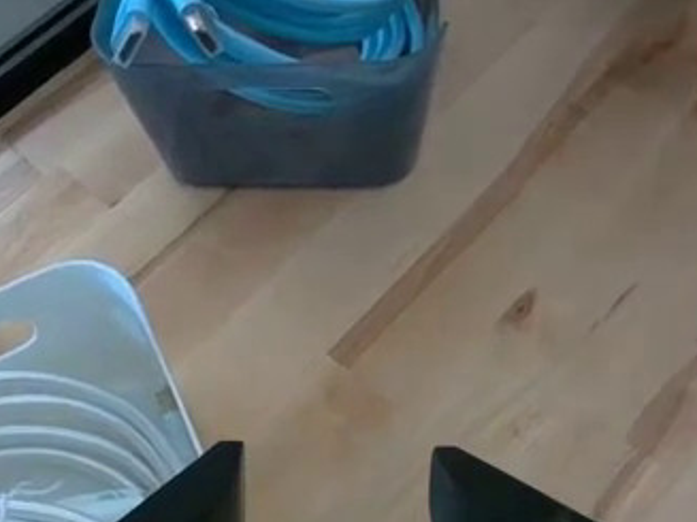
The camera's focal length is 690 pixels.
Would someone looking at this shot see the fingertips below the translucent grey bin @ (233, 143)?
Yes.
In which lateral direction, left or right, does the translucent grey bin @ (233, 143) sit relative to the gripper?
Confirmed: left.
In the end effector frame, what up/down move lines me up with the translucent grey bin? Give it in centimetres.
Estimate: 3.9 centimetres up.
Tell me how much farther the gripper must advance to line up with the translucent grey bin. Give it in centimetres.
Approx. 21.4 centimetres.
